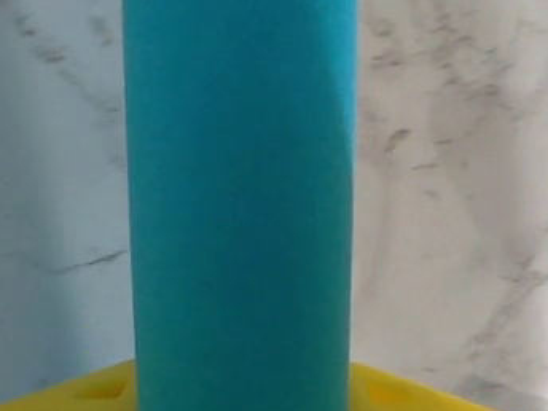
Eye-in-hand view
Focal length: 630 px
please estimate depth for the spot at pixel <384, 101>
8.4 inches
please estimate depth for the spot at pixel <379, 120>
8.3 inches
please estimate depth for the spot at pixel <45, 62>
5.0 inches
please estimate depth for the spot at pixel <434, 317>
9.9 inches
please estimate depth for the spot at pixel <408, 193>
9.0 inches
